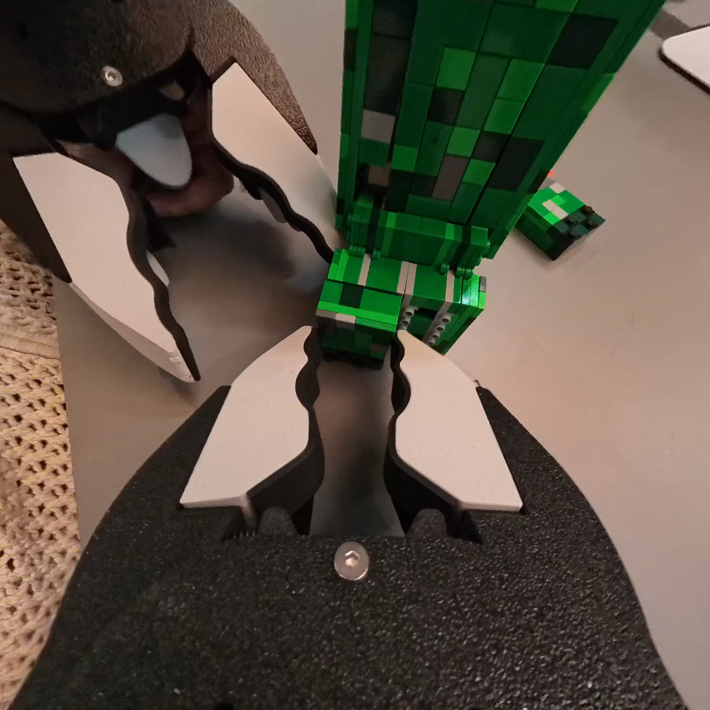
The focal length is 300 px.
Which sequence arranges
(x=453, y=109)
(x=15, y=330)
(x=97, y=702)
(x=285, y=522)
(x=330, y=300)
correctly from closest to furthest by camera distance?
(x=97, y=702) < (x=285, y=522) < (x=453, y=109) < (x=330, y=300) < (x=15, y=330)

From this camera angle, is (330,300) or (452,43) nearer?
(452,43)

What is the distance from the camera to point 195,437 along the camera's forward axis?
7.6cm

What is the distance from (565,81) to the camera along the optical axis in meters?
0.073

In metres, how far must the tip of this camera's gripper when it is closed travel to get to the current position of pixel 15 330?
0.207

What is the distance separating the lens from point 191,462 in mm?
69

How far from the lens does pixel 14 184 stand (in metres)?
0.099

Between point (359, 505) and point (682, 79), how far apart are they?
463 mm

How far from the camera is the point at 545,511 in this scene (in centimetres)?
6.0

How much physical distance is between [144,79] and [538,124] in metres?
0.128

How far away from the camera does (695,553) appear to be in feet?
0.438

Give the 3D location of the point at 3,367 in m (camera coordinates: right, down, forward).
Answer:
(-0.198, 0.007, 0.168)

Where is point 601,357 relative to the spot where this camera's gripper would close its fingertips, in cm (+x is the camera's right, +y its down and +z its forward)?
(13.8, 1.1, 2.5)

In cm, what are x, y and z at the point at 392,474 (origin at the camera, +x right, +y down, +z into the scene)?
(0.9, 2.9, 7.3)

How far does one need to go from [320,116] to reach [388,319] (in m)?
0.212

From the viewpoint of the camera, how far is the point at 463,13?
0.067 meters

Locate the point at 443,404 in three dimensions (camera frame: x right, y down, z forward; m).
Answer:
(0.026, 0.014, 0.086)

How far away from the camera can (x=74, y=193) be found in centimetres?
10.4

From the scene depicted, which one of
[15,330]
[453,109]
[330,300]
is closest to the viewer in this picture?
[453,109]

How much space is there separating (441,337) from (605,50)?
0.101 m

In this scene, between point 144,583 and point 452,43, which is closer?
point 144,583

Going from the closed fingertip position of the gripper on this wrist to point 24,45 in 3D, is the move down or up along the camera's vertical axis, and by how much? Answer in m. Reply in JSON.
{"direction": "up", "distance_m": 0.085}

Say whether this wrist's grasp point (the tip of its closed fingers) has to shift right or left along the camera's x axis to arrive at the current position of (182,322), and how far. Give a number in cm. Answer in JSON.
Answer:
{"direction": "left", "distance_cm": 9.6}

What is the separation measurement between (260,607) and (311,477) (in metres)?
0.029

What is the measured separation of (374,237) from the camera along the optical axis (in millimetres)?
119

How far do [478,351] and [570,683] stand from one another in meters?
0.142

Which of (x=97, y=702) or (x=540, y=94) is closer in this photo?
(x=97, y=702)
